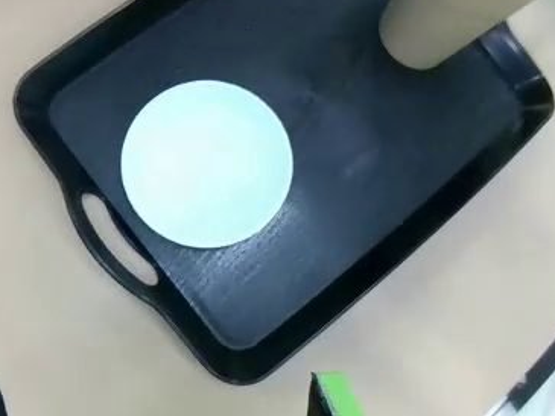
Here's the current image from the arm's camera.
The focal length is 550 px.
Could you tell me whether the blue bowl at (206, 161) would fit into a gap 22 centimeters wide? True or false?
True

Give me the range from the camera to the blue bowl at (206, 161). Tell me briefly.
Seen from the camera, the blue bowl at (206, 161) lies at a depth of 36.4 centimeters.

